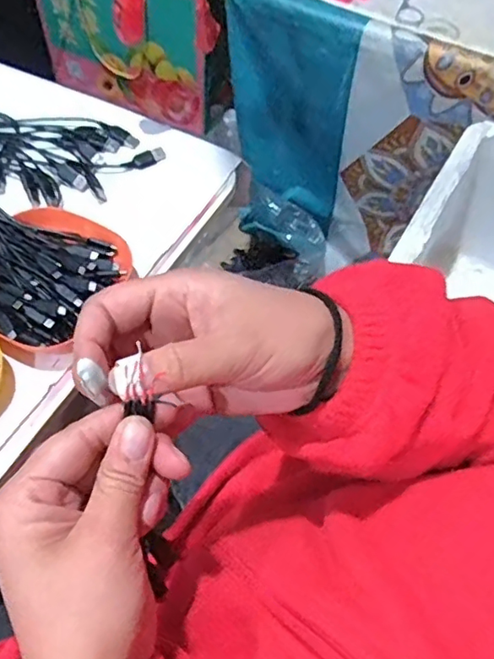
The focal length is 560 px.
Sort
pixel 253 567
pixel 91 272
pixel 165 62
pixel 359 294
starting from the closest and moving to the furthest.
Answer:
pixel 359 294
pixel 253 567
pixel 91 272
pixel 165 62

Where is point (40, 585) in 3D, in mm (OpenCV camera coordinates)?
(-77, 96, 195)

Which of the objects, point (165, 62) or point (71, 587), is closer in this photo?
point (71, 587)

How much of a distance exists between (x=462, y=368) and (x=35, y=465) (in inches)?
8.04

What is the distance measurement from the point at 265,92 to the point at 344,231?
26.0 cm

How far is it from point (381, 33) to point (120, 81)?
0.512 m

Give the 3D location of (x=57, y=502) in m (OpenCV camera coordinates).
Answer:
(-0.077, 0.070, 0.215)

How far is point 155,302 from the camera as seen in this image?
26.5cm

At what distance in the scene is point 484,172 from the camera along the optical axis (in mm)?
748

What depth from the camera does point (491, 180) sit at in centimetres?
75.0

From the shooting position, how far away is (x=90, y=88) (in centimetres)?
107.9

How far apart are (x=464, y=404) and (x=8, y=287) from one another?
352mm

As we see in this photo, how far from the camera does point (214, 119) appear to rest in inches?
42.30

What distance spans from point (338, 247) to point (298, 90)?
0.278m

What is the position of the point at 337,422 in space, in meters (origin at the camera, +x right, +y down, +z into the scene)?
(0.045, 0.047, 0.285)

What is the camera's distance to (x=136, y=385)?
235 millimetres

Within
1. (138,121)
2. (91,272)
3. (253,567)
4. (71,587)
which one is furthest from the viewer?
(138,121)

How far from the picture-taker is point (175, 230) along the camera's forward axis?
1.788ft

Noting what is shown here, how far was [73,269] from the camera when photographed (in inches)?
18.95

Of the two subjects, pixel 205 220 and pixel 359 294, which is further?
pixel 205 220

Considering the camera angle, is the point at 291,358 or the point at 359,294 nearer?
the point at 291,358

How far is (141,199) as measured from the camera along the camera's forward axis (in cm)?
57.0

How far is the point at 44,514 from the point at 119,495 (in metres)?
0.031
